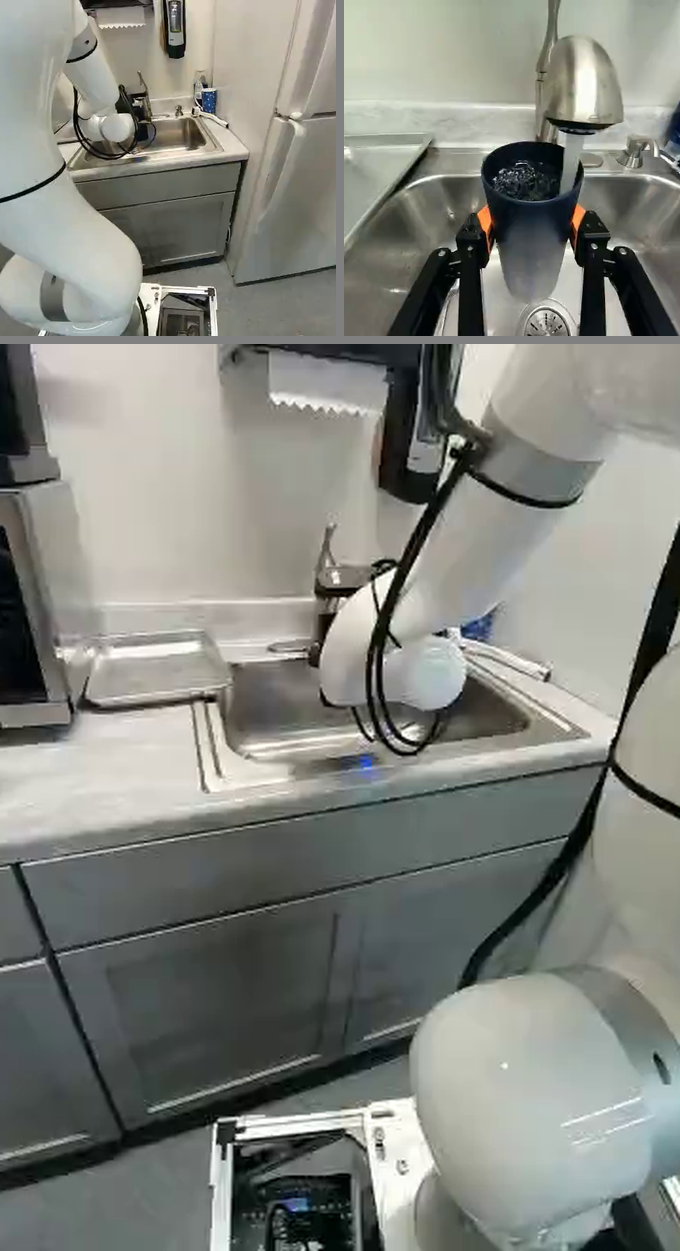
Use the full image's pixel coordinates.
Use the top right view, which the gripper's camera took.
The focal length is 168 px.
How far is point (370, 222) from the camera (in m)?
0.222
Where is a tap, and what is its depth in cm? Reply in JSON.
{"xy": [583, 84], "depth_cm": 9.7}
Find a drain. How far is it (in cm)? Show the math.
Location: (546, 324)
Opposite edges: (520, 317), (571, 317)
Size in pixels = 571 - 520 = 51 px
Actual size ≈ 9.8 cm
Distance from the camera = focal length * actual size / size in pixels = 168 * 9.8 / 51 = 32.3 cm
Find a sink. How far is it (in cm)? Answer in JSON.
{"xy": [650, 199], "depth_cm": 35.3}
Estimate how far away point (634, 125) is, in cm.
41.4
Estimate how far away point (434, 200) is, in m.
0.329
